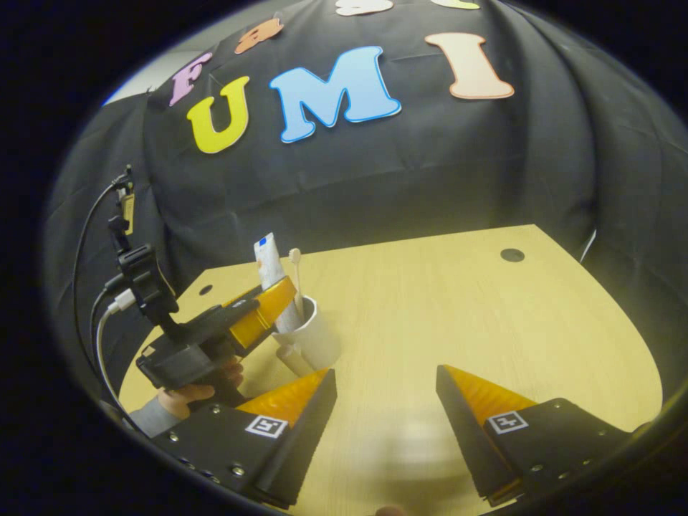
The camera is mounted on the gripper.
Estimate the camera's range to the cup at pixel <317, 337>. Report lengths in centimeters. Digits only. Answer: 28.1
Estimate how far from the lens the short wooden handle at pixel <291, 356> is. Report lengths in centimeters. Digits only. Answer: 22.6
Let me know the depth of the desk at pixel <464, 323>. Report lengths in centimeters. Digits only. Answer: 29.9
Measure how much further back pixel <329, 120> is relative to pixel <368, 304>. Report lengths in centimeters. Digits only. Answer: 11.6
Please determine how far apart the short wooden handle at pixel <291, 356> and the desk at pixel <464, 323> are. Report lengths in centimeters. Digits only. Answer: 25.0
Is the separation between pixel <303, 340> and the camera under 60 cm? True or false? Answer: True.
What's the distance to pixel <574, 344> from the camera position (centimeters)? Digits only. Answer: 17.4
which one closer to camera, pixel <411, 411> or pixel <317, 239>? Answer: pixel <411, 411>
